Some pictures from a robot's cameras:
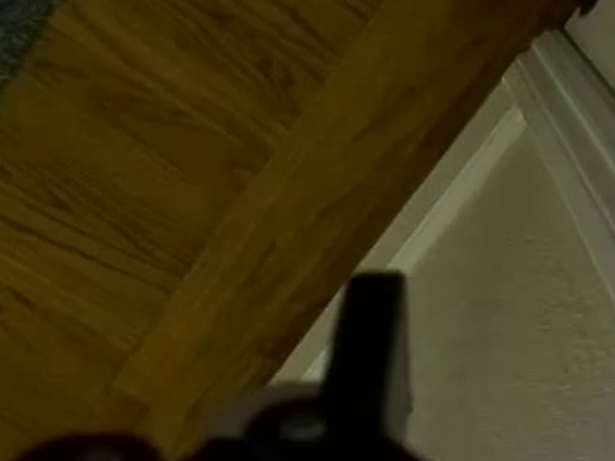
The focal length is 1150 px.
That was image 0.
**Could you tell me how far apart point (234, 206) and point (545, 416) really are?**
600 mm

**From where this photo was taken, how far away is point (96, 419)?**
1315 mm

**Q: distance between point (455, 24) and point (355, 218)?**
231 mm

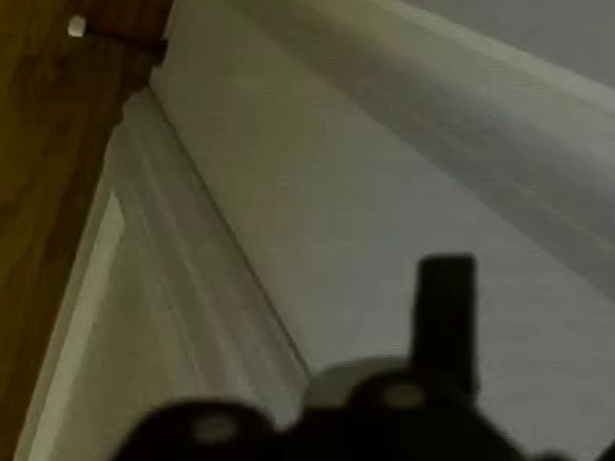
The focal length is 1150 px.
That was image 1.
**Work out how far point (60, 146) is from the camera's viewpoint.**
1076 mm

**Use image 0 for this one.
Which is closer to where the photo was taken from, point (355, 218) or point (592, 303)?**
point (592, 303)

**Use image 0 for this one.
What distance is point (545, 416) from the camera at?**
676 mm

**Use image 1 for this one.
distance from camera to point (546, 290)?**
311 mm

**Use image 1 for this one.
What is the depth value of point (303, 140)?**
568 mm

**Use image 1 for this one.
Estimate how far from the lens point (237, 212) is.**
649 mm

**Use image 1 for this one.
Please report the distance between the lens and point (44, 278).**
1107 mm

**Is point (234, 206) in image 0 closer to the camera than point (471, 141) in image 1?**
no

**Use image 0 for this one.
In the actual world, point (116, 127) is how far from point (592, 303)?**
622 mm

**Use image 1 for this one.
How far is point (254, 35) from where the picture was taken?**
718 mm

